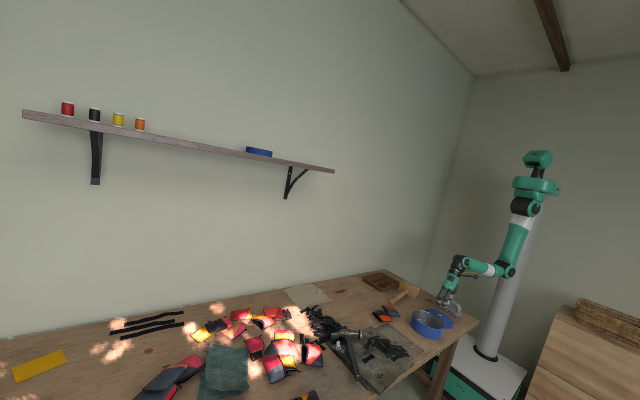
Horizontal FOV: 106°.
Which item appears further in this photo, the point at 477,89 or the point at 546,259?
the point at 477,89

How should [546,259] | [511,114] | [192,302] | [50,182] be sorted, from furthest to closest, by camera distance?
1. [511,114]
2. [546,259]
3. [192,302]
4. [50,182]

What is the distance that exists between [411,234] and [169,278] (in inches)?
74.93

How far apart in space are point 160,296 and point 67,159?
624 millimetres

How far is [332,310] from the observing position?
1.292 meters

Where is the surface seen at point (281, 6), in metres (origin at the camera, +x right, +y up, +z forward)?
(-0.171, 0.861, 1.081)

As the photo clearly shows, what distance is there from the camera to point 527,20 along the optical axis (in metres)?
1.440

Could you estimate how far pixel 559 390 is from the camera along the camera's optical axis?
1.422 m

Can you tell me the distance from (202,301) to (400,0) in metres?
2.032

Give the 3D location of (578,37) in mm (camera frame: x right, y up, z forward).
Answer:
(1590, 999, 1495)

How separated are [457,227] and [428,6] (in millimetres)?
1777

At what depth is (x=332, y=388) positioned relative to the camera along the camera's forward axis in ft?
2.739

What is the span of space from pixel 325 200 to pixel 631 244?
1927 mm

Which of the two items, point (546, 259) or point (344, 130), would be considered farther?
point (546, 259)

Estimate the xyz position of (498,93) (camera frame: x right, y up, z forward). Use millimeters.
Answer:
(1553, 927, 2115)

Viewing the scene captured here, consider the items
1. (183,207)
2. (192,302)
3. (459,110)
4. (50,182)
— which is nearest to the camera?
(50,182)

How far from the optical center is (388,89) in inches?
63.53

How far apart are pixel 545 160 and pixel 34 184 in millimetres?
2320

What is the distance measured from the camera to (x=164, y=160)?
3.112 ft

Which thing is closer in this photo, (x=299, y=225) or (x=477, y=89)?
(x=299, y=225)

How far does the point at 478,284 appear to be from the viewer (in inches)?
84.19

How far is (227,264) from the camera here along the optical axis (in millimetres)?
1207

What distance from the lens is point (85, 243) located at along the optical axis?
2.831 feet
